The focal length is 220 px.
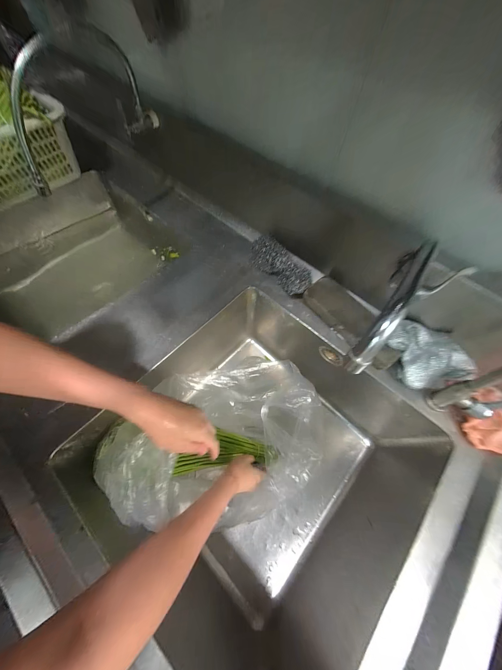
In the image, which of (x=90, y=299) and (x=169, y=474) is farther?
(x=90, y=299)

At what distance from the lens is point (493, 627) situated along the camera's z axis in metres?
0.270

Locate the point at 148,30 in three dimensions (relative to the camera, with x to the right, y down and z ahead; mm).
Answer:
(-226, -669, 485)

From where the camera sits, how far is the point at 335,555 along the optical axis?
50.8 cm

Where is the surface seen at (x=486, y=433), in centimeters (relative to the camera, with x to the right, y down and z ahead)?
(40.4, 16.8, 37.7)

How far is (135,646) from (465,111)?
2.657 ft

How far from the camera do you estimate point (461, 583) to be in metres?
0.293

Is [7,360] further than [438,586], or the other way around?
[438,586]

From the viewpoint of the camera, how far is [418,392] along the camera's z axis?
1.409 ft

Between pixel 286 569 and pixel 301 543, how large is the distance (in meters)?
0.059

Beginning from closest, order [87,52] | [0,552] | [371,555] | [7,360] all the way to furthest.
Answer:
1. [7,360]
2. [0,552]
3. [371,555]
4. [87,52]

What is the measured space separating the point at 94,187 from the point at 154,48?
0.370 metres

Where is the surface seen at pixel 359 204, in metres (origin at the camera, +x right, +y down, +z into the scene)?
(0.236, -0.284, 0.478)

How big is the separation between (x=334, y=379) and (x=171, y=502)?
0.434 meters

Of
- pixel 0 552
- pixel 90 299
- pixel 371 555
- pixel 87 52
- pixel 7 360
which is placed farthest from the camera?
pixel 90 299

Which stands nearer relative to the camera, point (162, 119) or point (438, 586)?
point (438, 586)

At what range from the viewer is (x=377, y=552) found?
1.571 feet

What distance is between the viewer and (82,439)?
1.322ft

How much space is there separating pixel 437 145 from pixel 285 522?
86.7cm

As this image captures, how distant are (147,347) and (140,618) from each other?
0.354m

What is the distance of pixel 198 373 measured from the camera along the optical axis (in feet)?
1.572

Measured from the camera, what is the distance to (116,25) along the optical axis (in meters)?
0.530

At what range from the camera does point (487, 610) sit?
11.01 inches
